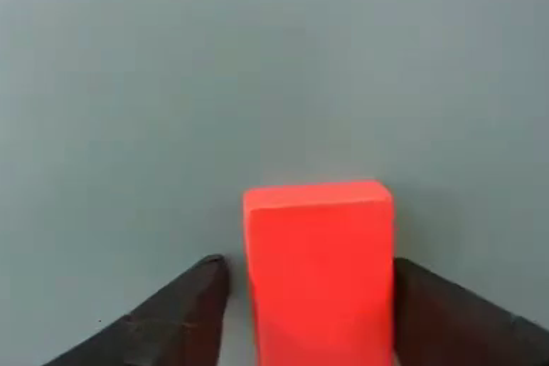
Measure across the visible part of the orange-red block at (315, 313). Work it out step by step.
True span ≈ 2.7 cm
Opposite edges: (254, 314), (391, 313)
Span in the image = sqrt((391 - 254)^2 + (314 - 313)^2) = 137 px
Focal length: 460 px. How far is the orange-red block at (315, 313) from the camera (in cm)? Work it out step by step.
Distance from the camera = focal length * true span / span in the image = 460 * 2.7 / 137 = 9.1 cm
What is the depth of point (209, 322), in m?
0.086
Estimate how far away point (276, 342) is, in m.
0.091
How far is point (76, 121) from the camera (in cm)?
9.8
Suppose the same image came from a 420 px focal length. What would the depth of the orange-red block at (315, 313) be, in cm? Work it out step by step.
Distance from the camera = focal length * true span / span in the image = 420 * 2.7 / 137 = 8.3 cm
